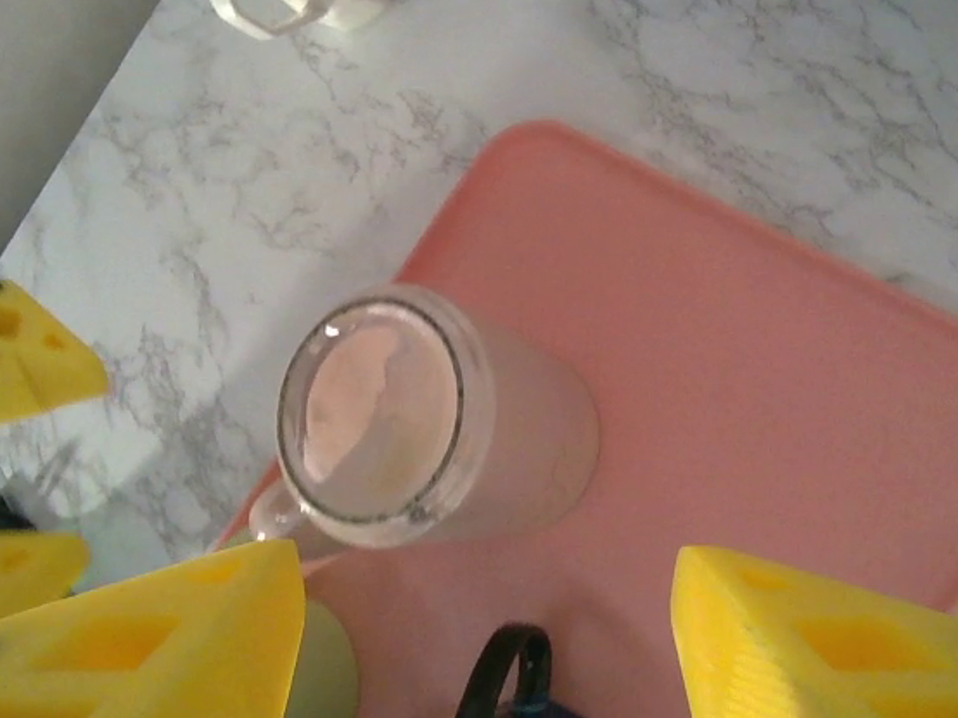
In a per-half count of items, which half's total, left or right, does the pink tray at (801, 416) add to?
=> right
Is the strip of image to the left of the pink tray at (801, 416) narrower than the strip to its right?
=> no
